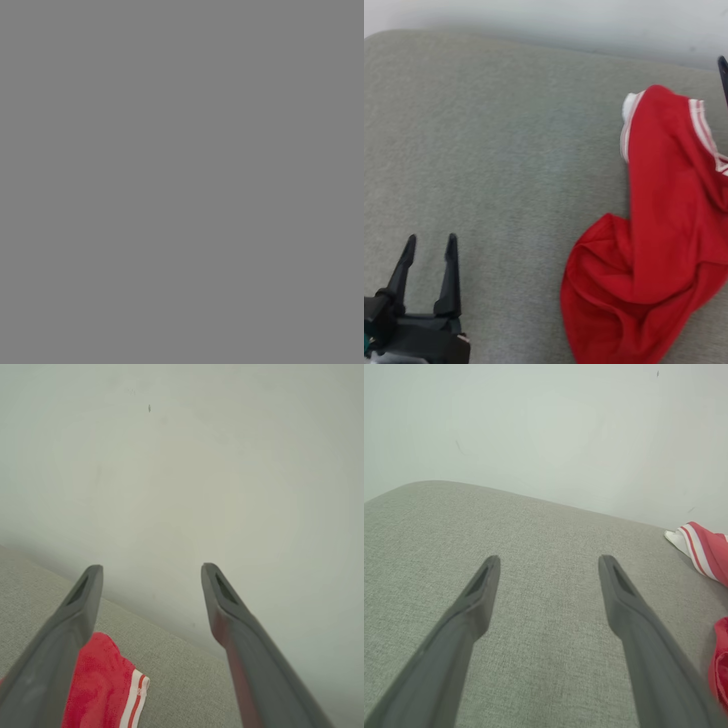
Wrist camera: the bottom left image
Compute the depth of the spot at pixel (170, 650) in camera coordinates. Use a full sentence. From the viewpoint of this photo, the spot at pixel (170, 650) is 280 millimetres away.
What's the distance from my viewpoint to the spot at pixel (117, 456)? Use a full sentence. The distance between the lens and the spot at pixel (117, 456) is 406 millimetres.
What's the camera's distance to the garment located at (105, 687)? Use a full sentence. Looking through the camera, the garment located at (105, 687) is about 186 millimetres away.
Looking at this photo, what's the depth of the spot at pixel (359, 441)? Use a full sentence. The z-distance from the camera to the spot at pixel (359, 441) is 292 millimetres.
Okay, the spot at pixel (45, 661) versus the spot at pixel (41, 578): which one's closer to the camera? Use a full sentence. Comparing how far the spot at pixel (45, 661) and the spot at pixel (41, 578) are from the camera, the nearer is the spot at pixel (45, 661).
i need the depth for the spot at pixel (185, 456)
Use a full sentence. Looking through the camera, the spot at pixel (185, 456) is about 366 millimetres away.
